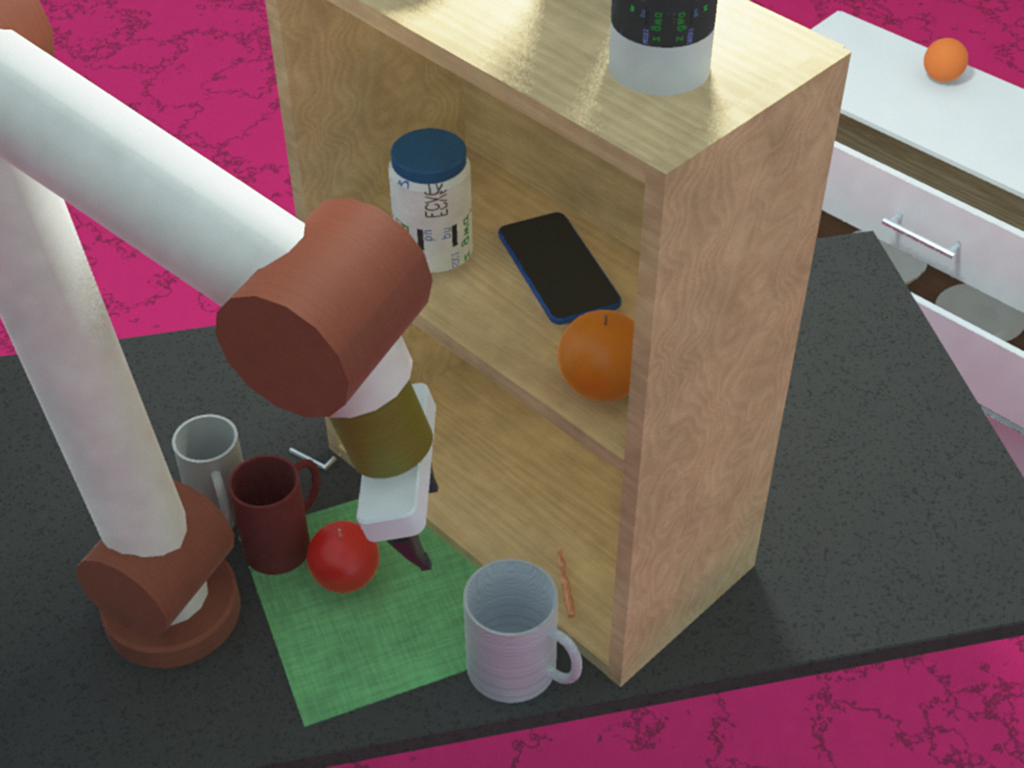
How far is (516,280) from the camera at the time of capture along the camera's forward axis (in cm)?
136.6

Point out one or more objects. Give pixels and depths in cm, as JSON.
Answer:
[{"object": "jar", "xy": [433, 195], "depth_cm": 130.0}, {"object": "phone", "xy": [558, 267], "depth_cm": 136.6}]

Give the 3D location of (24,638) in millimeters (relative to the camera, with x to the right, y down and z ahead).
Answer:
(-502, 262, 1472)

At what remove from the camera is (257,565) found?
4.983 ft

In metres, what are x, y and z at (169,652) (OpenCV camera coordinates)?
(-0.341, 0.267, 1.423)

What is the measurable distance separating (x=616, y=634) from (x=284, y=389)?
0.523 metres

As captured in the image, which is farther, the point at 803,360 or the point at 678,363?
the point at 803,360

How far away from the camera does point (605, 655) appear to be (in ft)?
4.702

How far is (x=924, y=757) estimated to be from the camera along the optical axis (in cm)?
221.2

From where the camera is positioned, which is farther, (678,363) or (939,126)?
(939,126)

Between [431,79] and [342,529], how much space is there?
0.467m

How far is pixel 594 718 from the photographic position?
7.426 ft

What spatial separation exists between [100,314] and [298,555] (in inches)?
16.30

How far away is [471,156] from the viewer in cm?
150.4

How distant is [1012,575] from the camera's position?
4.992 feet

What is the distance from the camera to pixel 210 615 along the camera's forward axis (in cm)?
144.8

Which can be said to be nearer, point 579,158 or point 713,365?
point 713,365

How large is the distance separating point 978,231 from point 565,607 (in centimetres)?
98.1
